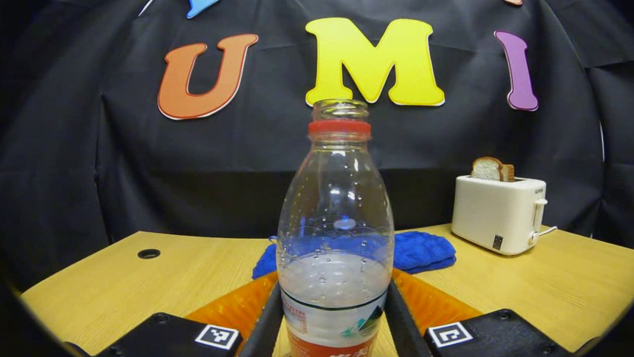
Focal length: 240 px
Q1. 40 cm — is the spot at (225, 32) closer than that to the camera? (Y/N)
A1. N

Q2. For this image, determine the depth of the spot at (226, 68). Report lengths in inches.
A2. 20.3 in

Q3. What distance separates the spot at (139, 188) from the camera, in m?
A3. 0.534 m

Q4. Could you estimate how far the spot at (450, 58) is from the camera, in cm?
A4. 46.9 cm

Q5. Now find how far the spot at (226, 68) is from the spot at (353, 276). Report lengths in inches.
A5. 24.2 in

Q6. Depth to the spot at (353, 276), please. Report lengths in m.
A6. 0.090 m

